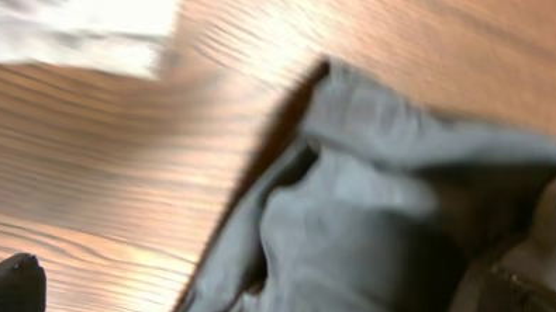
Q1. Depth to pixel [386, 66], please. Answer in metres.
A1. 0.30 meters

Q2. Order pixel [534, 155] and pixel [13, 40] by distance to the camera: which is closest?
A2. pixel [13, 40]

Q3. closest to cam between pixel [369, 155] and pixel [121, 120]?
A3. pixel [121, 120]

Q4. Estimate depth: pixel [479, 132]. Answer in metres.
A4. 0.32 meters

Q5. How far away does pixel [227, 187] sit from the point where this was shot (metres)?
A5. 0.29 meters

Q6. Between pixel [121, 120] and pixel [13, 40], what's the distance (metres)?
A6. 0.07 meters

